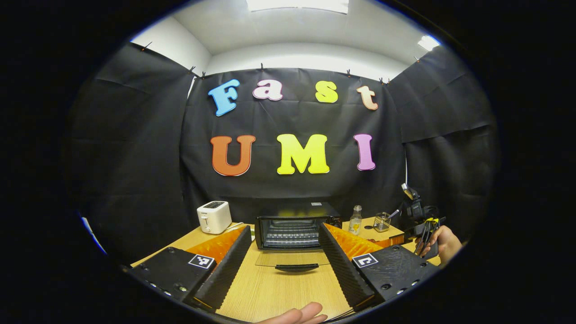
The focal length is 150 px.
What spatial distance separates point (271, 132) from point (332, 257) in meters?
0.886

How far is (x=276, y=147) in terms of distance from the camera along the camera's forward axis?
88.4 cm

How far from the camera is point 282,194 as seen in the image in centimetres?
84.2

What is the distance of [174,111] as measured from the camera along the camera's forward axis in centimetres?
67.4

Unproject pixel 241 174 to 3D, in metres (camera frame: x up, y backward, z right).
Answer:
(-0.067, -0.848, -0.270)

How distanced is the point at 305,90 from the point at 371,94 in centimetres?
54.1

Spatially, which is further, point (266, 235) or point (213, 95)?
point (213, 95)

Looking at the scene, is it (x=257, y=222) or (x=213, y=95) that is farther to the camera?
(x=213, y=95)

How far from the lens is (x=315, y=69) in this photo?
92.9 cm

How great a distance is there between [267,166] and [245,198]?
0.860 feet

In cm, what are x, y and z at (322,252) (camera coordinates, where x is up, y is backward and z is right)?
(-39.3, -45.4, 14.5)

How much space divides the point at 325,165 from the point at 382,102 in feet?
2.617

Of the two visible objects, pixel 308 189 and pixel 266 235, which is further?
pixel 308 189

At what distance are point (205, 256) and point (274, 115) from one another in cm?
96.5

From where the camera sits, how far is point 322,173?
2.848ft

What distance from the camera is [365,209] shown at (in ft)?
2.773

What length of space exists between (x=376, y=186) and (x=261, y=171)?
78.9cm

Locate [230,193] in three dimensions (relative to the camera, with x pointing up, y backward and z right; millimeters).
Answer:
(-205, -833, -345)

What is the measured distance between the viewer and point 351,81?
2.956 ft

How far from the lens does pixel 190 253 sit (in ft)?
0.210

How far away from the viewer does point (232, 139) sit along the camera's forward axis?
0.876 meters
